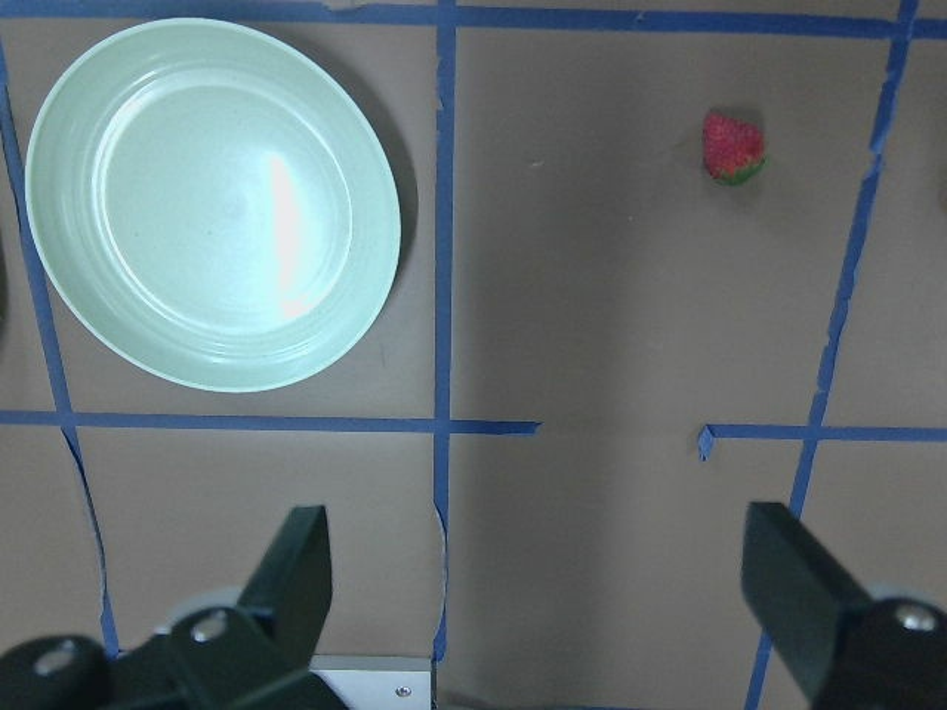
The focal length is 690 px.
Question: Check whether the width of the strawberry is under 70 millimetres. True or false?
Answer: true

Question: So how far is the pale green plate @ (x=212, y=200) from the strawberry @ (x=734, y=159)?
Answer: about 283 millimetres

